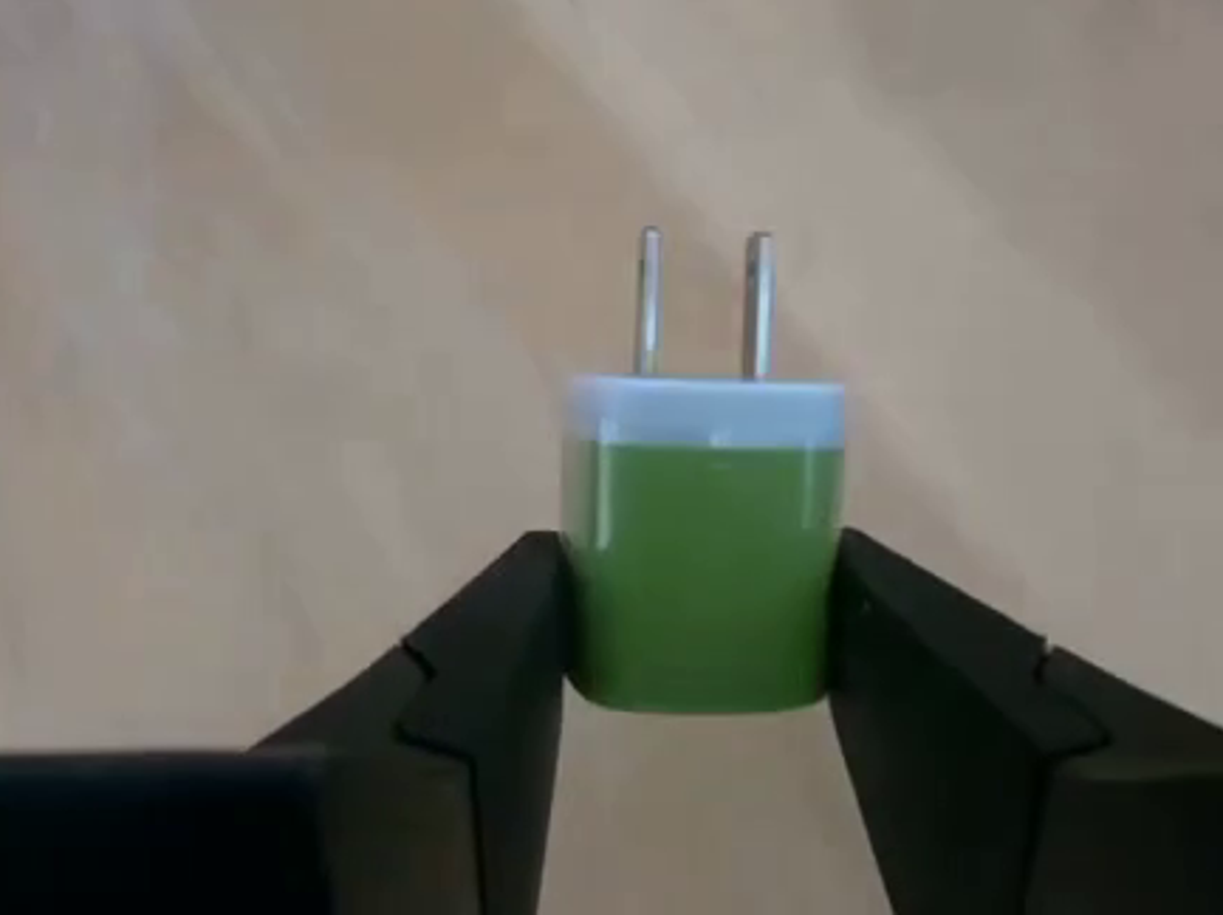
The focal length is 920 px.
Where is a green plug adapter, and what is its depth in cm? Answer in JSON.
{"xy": [701, 557], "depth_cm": 9.1}
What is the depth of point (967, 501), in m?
0.17
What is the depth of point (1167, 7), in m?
0.20
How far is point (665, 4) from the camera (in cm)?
21.6
